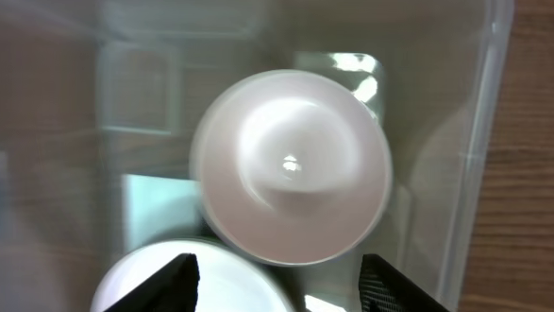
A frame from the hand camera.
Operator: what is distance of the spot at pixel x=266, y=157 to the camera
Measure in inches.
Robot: Roughly 7.6 inches
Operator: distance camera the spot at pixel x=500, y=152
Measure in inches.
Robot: Roughly 8.8 inches
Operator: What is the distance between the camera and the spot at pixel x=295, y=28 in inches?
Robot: Roughly 9.1 inches
